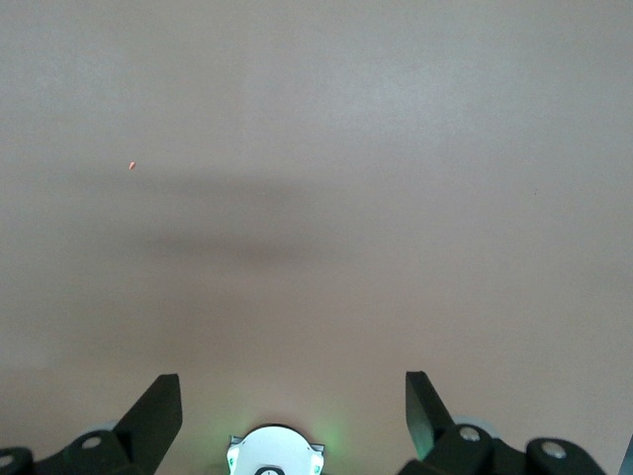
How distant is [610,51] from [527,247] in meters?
0.306

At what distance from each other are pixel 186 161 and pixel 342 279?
1.057ft

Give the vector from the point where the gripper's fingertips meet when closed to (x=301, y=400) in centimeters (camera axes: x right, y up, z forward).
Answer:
(-2.3, -24.9, 56.6)

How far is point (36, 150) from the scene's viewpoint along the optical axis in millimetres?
615

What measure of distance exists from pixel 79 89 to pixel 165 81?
0.137 meters

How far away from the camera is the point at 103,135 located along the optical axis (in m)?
0.605

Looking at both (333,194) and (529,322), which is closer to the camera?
(333,194)

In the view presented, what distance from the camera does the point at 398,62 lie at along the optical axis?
56.1cm

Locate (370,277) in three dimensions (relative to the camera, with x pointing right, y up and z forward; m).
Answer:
(0.088, -0.066, 0.656)

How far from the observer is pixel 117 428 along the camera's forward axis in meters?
0.116

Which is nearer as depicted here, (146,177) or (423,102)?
(423,102)

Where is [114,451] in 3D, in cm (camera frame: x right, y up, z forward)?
(-5.4, -5.6, 9.9)

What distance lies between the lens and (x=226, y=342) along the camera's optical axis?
2.299 feet

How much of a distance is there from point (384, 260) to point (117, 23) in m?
0.548

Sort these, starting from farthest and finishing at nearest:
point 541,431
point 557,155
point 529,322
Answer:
point 541,431 > point 529,322 > point 557,155

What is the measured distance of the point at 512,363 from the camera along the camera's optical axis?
693 mm

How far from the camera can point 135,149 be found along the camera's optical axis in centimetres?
61.0

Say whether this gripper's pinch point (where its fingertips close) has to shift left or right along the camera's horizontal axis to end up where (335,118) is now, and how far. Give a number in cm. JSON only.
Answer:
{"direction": "right", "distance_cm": 3.6}

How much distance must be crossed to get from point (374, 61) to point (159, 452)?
565 millimetres

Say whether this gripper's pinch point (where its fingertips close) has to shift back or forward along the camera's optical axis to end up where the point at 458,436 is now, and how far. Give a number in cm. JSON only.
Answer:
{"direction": "back", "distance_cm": 6.1}

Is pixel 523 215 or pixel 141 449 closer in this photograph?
pixel 141 449

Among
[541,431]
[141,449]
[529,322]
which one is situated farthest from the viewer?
[541,431]

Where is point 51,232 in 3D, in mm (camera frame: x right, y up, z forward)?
(-459, 12, 652)

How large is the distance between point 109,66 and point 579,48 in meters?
0.695

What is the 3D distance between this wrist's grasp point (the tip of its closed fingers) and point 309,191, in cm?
47.5

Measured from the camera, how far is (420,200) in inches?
24.29

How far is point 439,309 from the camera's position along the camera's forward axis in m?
0.668
